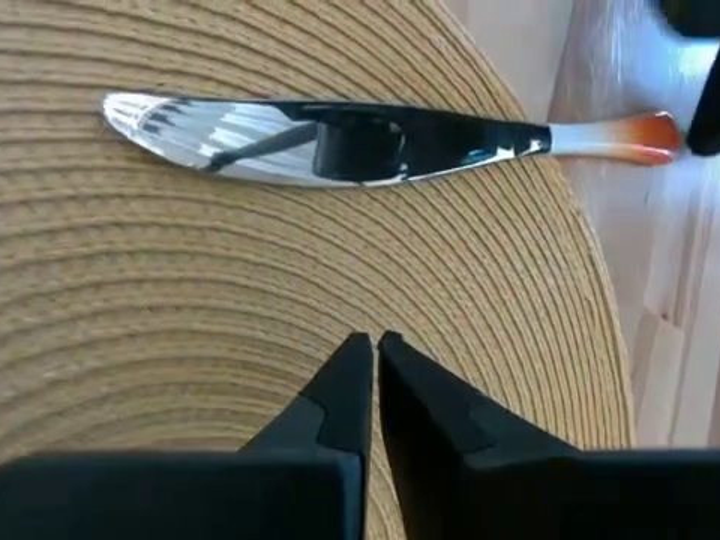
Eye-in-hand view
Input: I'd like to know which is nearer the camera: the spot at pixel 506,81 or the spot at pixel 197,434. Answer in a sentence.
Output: That's the spot at pixel 197,434.
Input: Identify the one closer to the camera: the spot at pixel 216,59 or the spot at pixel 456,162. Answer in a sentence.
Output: It's the spot at pixel 216,59.
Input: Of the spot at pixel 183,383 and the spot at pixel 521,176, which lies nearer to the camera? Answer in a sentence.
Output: The spot at pixel 183,383 is the nearer one.
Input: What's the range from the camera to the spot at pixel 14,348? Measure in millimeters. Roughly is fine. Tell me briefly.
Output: Around 81 mm.
